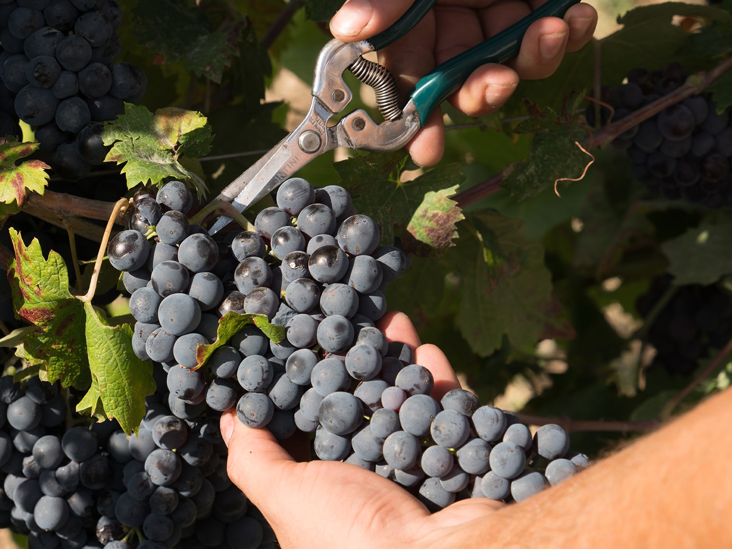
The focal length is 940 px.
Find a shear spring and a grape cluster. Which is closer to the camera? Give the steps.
Shear spring: at (379, 86), depth ≈ 46.0 cm
Grape cluster: at (316, 345), depth ≈ 40.7 cm
Depths: 40.7 < 46.0
Closer: grape cluster
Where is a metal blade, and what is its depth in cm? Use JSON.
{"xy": [279, 162], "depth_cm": 44.0}
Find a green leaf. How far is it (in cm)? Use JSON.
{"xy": [49, 315], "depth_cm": 40.8}
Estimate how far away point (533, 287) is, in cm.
63.9
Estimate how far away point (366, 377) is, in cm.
39.0
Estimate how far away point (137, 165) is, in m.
0.416
